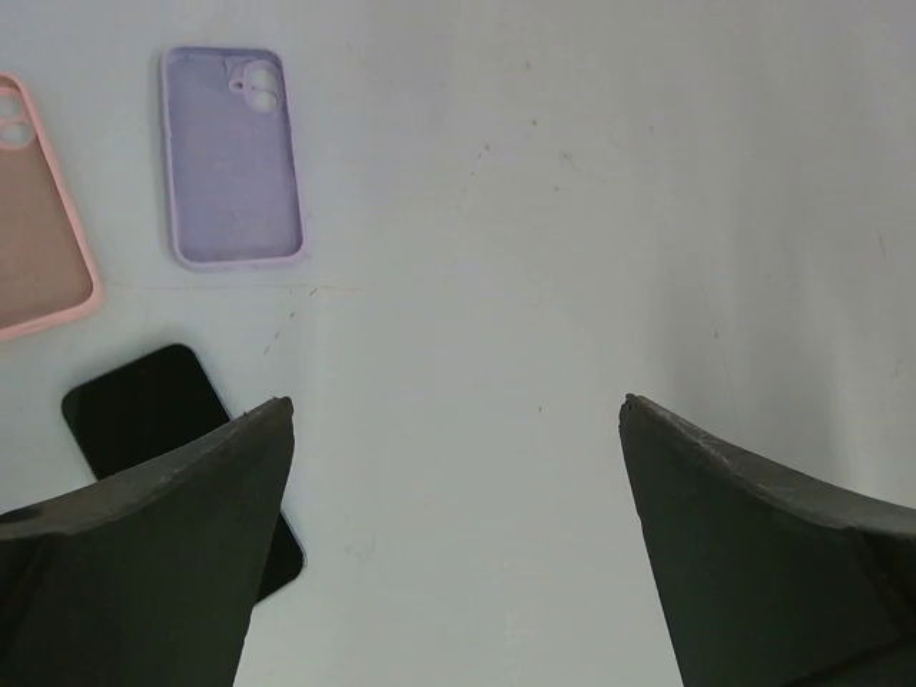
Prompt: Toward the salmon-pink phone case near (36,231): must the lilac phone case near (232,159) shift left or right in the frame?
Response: Left.

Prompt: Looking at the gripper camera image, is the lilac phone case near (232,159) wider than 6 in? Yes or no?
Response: No.

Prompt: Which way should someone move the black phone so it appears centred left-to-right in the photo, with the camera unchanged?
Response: Right.

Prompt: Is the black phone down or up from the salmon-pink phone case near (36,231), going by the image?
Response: Down.

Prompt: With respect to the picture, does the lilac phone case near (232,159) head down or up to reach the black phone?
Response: Down.

